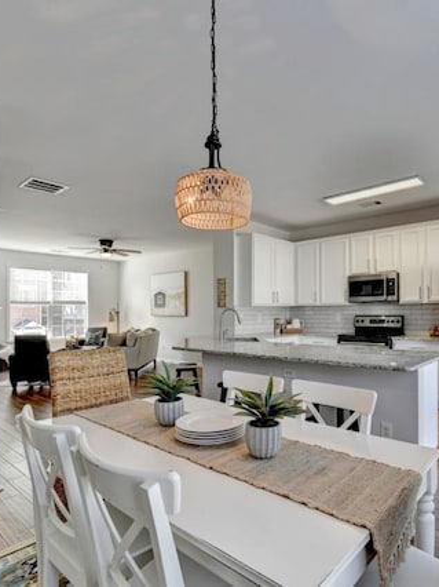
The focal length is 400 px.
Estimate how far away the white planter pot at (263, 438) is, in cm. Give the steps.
Opposite edges: (263, 426), (263, 459)
Real size ≈ 11.9 cm
Size in the image = 459 − 426 = 33 px
Depth = focal length × real size ÷ size in the image = 400 × 11.9 ÷ 33 = 144.2 cm
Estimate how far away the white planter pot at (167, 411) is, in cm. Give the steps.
Opposite edges: (154, 411), (184, 411)
Real size ≈ 13.7 cm
Size in the image = 184 − 154 = 30 px
Depth = focal length × real size ÷ size in the image = 400 × 13.7 ÷ 30 = 182.7 cm
